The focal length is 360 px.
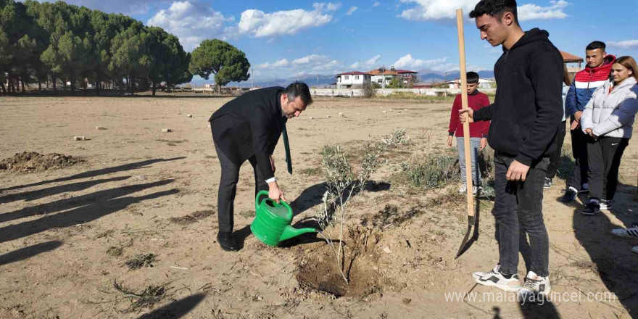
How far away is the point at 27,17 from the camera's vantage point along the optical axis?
104ft

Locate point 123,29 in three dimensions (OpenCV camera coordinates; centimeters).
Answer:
(-2224, -1481, 4056)

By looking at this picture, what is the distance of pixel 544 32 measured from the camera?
237 centimetres

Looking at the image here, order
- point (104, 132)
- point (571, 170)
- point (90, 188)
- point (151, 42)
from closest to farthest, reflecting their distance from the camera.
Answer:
1. point (90, 188)
2. point (571, 170)
3. point (104, 132)
4. point (151, 42)

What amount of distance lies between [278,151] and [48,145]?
17.7 feet

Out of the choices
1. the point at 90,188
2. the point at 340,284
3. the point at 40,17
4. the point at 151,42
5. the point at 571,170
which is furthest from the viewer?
the point at 151,42

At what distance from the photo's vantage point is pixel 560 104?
7.42 ft

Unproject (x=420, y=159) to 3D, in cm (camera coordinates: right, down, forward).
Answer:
(220, -1, 769)

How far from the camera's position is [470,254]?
3.50 meters

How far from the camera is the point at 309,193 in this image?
17.8ft

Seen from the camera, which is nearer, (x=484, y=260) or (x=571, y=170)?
(x=484, y=260)

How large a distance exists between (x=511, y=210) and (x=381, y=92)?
159ft

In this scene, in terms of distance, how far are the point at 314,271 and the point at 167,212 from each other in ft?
7.65

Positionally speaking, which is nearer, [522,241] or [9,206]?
[522,241]

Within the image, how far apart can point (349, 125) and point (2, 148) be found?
410 inches

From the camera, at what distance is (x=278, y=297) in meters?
2.81

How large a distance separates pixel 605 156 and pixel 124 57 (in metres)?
42.3

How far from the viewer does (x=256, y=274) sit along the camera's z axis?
3.15 meters

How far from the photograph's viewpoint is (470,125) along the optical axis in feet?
16.7

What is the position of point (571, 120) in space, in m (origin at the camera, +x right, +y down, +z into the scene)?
(3.73, -0.57, 5.25)

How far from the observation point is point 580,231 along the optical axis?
3.98m

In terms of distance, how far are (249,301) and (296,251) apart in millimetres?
882

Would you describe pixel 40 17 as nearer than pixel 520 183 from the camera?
No
